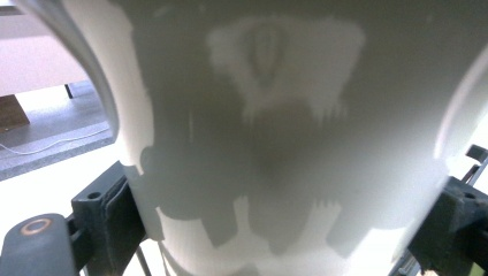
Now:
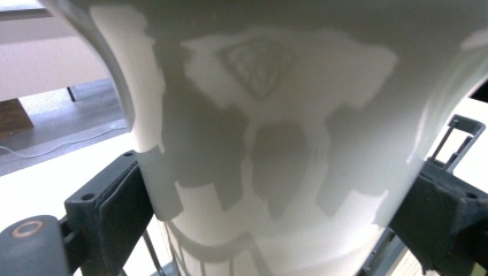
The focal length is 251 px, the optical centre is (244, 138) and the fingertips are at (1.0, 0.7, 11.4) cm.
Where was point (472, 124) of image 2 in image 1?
[480, 152]
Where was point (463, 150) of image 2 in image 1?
[470, 179]
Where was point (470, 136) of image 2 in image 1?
[477, 164]
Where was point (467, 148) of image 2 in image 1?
[475, 178]
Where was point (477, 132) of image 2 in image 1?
[484, 161]
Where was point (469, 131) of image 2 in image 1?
[477, 158]
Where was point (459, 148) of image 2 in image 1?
[466, 176]
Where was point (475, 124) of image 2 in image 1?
[483, 152]
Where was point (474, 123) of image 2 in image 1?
[482, 151]
